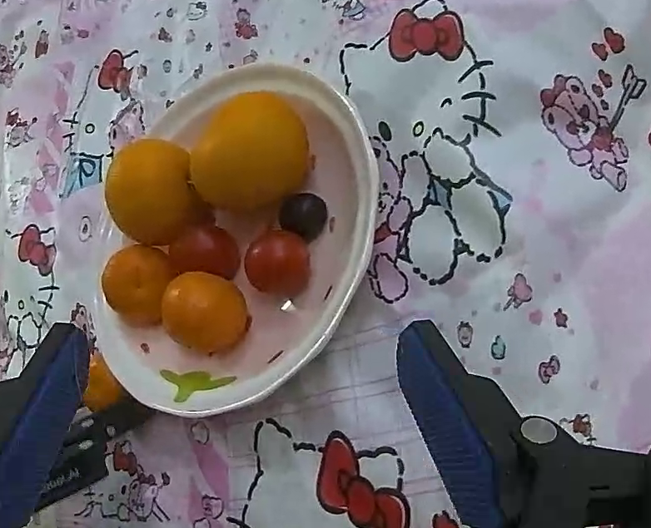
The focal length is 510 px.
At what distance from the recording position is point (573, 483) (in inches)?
2.75

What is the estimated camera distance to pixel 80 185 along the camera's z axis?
34.9 centimetres

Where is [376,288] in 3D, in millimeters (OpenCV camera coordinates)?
(23, 11, 226)

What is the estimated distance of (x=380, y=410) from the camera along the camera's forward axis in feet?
0.697

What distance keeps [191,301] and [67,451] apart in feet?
0.311

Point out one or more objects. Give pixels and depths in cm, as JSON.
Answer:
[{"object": "white bowl", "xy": [347, 176], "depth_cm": 24.0}]

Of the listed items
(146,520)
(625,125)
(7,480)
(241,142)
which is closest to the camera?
(7,480)

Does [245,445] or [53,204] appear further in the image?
[53,204]

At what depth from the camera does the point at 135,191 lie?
0.855 ft

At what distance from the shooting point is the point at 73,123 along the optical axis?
1.282 ft

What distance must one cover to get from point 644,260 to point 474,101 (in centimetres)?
9.7

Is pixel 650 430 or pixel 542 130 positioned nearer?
pixel 650 430

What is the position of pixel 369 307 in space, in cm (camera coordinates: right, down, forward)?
(1.9, 1.9, 22.6)

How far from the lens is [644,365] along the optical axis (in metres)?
0.152

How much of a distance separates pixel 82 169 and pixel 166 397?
20.5 cm

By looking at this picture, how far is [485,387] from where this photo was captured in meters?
0.094

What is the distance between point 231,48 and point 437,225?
184mm

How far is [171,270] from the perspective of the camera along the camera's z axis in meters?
0.277
